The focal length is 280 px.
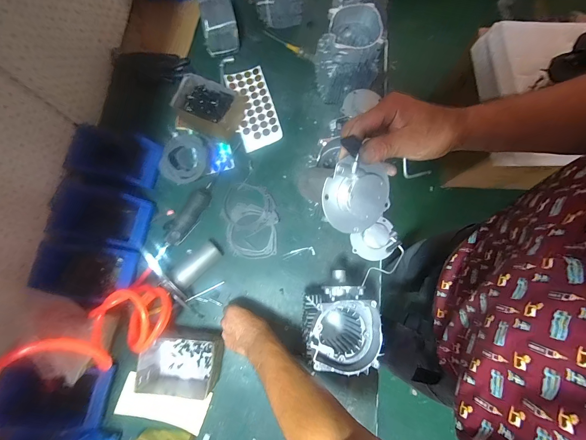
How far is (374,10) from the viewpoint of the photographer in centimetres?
59.5

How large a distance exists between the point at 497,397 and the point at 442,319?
184mm

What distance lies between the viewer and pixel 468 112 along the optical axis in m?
0.305

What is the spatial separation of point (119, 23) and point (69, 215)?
53.0 centimetres

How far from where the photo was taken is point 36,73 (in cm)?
54.7

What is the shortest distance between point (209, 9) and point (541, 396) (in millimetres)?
894

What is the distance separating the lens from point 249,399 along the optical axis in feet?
2.008

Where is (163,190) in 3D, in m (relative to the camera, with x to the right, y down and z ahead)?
(-0.318, -0.073, 0.683)

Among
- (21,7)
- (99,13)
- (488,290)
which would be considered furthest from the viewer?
(99,13)

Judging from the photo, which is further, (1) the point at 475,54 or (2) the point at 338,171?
(1) the point at 475,54

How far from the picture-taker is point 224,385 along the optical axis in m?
0.613

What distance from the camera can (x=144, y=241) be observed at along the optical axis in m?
0.645

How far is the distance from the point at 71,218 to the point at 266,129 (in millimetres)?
499

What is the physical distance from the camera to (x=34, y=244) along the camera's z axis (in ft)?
1.863

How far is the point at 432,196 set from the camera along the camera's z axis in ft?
5.059

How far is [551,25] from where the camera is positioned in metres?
0.948

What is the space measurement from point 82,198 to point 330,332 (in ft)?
2.067

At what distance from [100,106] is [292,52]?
0.531 meters

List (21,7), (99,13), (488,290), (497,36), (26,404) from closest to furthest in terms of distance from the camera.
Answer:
(488,290), (21,7), (26,404), (99,13), (497,36)

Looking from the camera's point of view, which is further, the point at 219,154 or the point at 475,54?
the point at 475,54

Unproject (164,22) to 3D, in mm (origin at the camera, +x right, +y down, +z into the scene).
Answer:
(-372, -570, 805)

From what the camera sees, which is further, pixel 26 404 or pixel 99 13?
pixel 99 13

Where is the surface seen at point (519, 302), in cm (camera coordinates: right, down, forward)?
(19.0, 6.9, 23.5)
